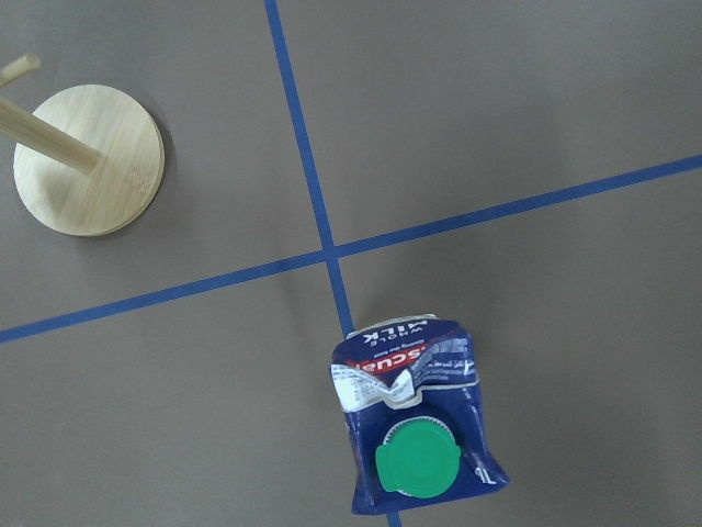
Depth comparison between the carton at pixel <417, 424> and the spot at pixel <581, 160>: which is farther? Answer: The spot at pixel <581, 160>.
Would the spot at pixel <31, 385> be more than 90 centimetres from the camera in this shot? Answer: No.
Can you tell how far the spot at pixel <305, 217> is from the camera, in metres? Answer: Roughly 0.424 metres.
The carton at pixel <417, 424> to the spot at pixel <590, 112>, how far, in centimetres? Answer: Roughly 32.4 centimetres.
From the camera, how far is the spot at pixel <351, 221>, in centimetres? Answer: Roughly 42.2 centimetres.
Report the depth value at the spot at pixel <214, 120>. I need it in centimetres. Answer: Roughly 43.4 centimetres.
